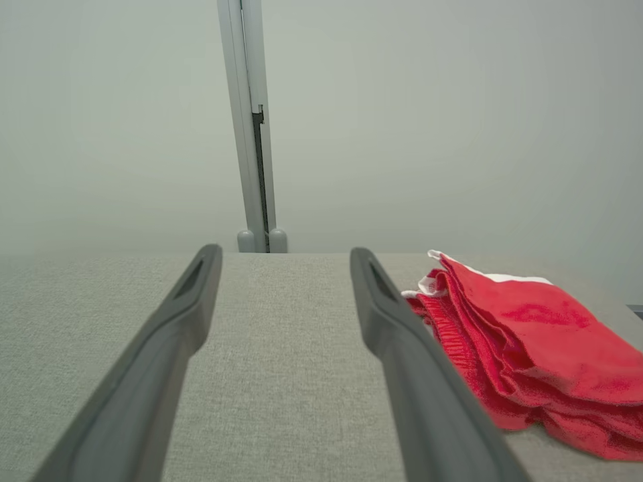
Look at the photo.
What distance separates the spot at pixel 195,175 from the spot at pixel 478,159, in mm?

533 millimeters

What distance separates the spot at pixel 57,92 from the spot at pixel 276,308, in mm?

608 millimeters

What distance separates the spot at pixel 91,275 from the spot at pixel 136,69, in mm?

380 millimeters

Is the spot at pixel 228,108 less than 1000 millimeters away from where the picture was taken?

Yes

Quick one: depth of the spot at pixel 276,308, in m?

0.318 meters

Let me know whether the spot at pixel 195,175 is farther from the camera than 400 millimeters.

Yes

